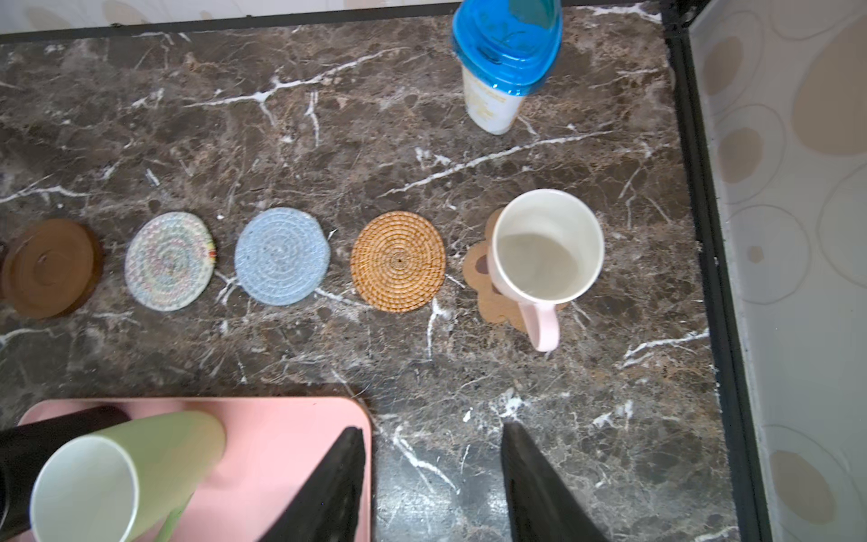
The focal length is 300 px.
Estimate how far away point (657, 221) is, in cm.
33.2
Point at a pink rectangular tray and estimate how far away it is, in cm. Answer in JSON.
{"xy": [281, 432], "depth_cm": 31.7}
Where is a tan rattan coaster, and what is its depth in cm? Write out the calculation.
Location: (398, 251)
Opposite edges: (398, 211), (398, 312)
Apparent size = 312 − 211 = 101 px
Physical size ≈ 10.6 cm
Depth = focal length × physical size / apparent size = 300 × 10.6 / 101 = 31.5 cm
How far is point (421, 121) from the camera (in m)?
0.366
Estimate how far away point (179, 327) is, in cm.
34.3
